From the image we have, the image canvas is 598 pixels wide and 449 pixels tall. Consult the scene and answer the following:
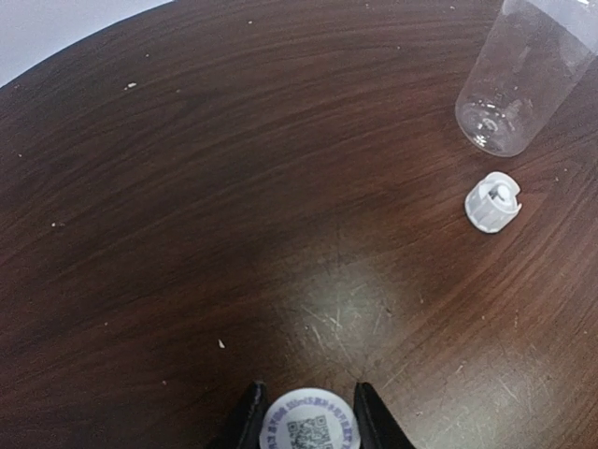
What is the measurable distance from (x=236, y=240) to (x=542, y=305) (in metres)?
0.199

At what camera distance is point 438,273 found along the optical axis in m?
0.170

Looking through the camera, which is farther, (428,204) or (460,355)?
(428,204)

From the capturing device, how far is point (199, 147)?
0.202 m

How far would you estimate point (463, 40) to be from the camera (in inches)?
11.21

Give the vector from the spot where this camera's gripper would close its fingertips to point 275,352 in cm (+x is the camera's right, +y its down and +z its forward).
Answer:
(-1.7, 0.7, 5.8)

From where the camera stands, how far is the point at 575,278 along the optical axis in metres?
0.171

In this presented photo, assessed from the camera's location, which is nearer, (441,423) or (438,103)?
(441,423)

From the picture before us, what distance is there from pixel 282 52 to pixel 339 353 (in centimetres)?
24.7

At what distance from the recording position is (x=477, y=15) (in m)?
0.326

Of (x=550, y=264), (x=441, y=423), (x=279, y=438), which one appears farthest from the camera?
(x=550, y=264)

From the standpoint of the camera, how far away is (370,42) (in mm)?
264

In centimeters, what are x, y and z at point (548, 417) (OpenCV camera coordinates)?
(14.9, 11.4, 13.2)

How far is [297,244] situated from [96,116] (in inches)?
8.29

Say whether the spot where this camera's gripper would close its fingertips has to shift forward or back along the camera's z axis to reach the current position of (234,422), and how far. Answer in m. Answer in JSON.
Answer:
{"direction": "back", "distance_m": 0.025}

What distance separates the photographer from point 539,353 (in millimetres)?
150

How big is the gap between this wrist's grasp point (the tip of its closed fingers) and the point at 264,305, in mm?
73

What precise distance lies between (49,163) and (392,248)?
274mm

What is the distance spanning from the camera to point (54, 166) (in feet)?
0.640

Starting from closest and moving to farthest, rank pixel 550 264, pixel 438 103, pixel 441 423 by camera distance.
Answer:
pixel 441 423
pixel 550 264
pixel 438 103

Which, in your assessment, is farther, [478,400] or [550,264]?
[550,264]

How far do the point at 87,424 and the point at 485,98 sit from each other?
1.055 feet

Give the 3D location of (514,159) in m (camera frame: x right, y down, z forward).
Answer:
(0.166, -0.060, 0.211)

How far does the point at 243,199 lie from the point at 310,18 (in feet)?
0.766

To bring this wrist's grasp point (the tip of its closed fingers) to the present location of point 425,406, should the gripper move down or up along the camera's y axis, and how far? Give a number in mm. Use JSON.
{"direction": "down", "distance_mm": 37}

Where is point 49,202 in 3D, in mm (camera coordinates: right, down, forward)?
(-195, -24, 181)

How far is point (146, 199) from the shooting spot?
184 millimetres
